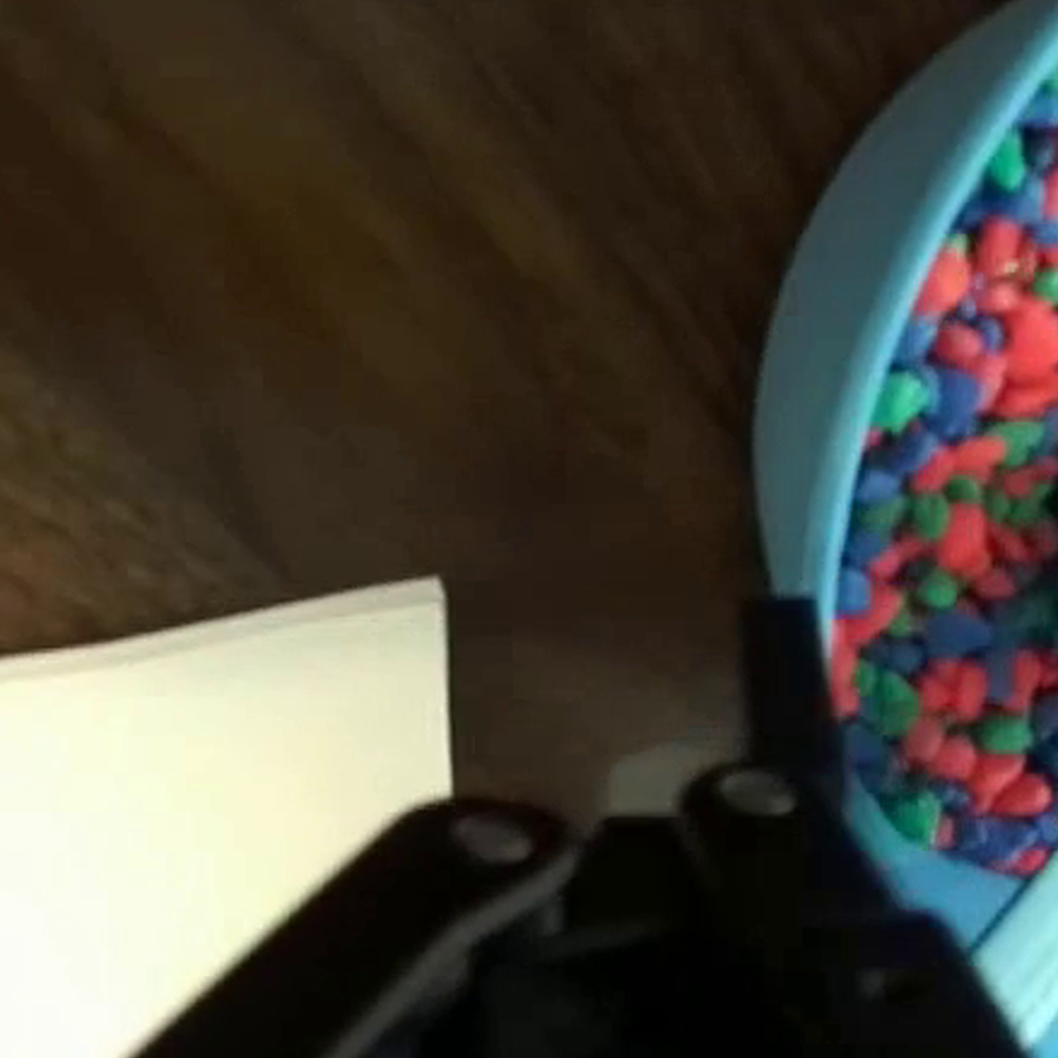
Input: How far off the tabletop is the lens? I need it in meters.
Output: about 0.208 metres
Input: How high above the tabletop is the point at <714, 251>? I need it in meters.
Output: about 0.000 metres
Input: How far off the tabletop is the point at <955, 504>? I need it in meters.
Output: about 0.020 metres
